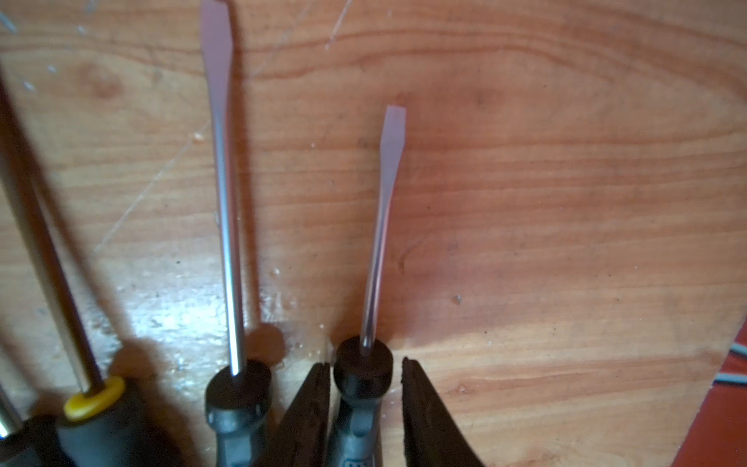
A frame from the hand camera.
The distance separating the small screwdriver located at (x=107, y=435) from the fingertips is 3 inches.
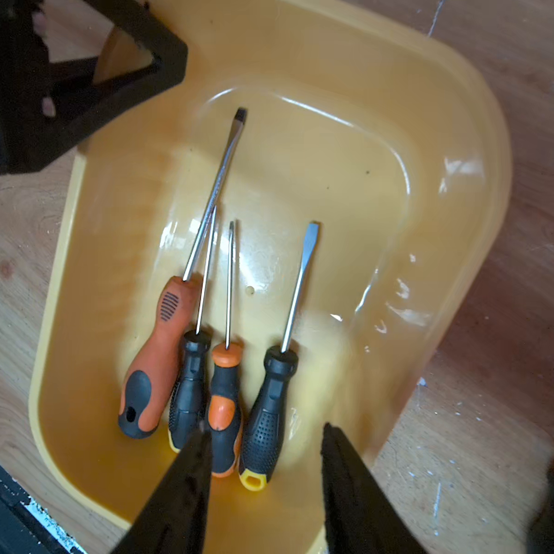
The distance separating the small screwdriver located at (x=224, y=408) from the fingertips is 4 inches.
